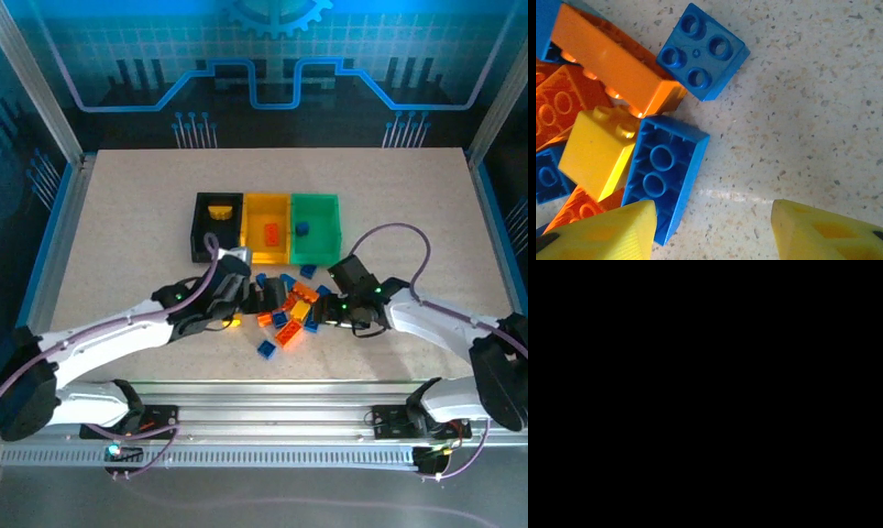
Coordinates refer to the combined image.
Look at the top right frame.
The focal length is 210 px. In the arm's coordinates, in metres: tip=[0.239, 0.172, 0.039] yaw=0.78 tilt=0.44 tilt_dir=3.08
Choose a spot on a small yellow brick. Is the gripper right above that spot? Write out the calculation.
Small yellow brick: pixel (596, 154)
Where the gripper would land: (729, 185)
Error right in the picture ~ -0.062 m
Error up in the picture ~ 0.022 m
Picture right, in the arm's axes = (cos(yaw), sin(yaw)) = (cos(0.78), sin(0.78)) = (0.711, 0.703)
Picture up, in the arm's axes = (-sin(yaw), cos(yaw)) = (-0.703, 0.711)
Move = error right * picture right + error up * picture up = -0.062 * (0.711, 0.703) + 0.022 * (-0.703, 0.711) = (-0.060, -0.028) m
Target = tip + move = (0.239, 0.172) + (-0.060, -0.028) = (0.179, 0.144) m
Length of the move = sqrt((-0.060)**2 + (-0.028)**2) = 0.066 m
Lined up (within 0.02 m)? 0.066 >= 0.02, so no
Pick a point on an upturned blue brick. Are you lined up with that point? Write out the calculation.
Upturned blue brick: pixel (667, 173)
Where the gripper would land: (729, 185)
Error right in the picture ~ -0.028 m
Error up in the picture ~ 0.011 m
Picture right, in the arm's axes = (cos(yaw), sin(yaw)) = (cos(0.78), sin(0.78)) = (0.711, 0.703)
Picture up, in the arm's axes = (-sin(yaw), cos(yaw)) = (-0.703, 0.711)
Move = error right * picture right + error up * picture up = -0.028 * (0.711, 0.703) + 0.011 * (-0.703, 0.711) = (-0.028, -0.012) m
Target = tip + move = (0.239, 0.172) + (-0.028, -0.012) = (0.211, 0.160) m
Length of the move = sqrt((-0.028)**2 + (-0.012)**2) = 0.030 m
Lined up (within 0.02 m)? 0.030 >= 0.02, so no
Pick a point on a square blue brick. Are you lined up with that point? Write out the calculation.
Square blue brick: pixel (701, 51)
Where the gripper would land: (729, 185)
Error right in the picture ~ -0.007 m
Error up in the picture ~ 0.069 m
Picture right, in the arm's axes = (cos(yaw), sin(yaw)) = (cos(0.78), sin(0.78)) = (0.711, 0.703)
Picture up, in the arm's axes = (-sin(yaw), cos(yaw)) = (-0.703, 0.711)
Move = error right * picture right + error up * picture up = -0.007 * (0.711, 0.703) + 0.069 * (-0.703, 0.711) = (-0.053, 0.044) m
Target = tip + move = (0.239, 0.172) + (-0.053, 0.044) = (0.186, 0.216) m
Length of the move = sqrt((-0.053)**2 + 0.044**2) = 0.069 m
Lined up (within 0.02 m)? 0.069 >= 0.02, so no
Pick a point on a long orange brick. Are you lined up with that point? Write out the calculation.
Long orange brick: pixel (612, 61)
Where the gripper would land: (729, 185)
Error right in the picture ~ -0.046 m
Error up in the picture ~ 0.066 m
Picture right, in the arm's axes = (cos(yaw), sin(yaw)) = (cos(0.78), sin(0.78)) = (0.711, 0.703)
Picture up, in the arm's axes = (-sin(yaw), cos(yaw)) = (-0.703, 0.711)
Move = error right * picture right + error up * picture up = -0.046 * (0.711, 0.703) + 0.066 * (-0.703, 0.711) = (-0.079, 0.015) m
Target = tip + move = (0.239, 0.172) + (-0.079, 0.015) = (0.160, 0.187) m
Length of the move = sqrt((-0.079)**2 + 0.015**2) = 0.080 m
Lined up (within 0.02 m)? 0.080 >= 0.02, so no
